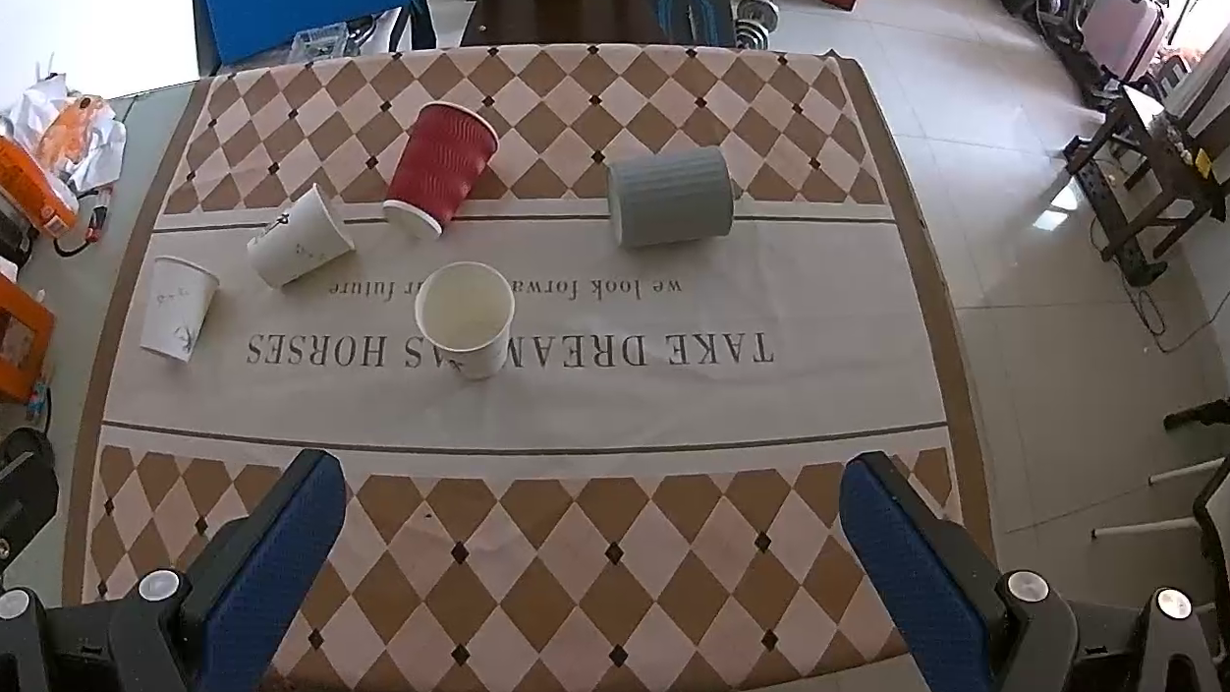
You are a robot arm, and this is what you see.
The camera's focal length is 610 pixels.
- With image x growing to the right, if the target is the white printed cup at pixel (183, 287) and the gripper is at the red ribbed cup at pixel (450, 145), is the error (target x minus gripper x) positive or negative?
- negative
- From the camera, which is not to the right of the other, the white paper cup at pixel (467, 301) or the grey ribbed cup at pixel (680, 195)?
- the white paper cup
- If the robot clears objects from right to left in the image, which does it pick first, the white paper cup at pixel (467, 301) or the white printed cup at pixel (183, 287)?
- the white paper cup
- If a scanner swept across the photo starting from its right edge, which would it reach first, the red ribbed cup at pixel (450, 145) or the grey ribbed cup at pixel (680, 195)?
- the grey ribbed cup
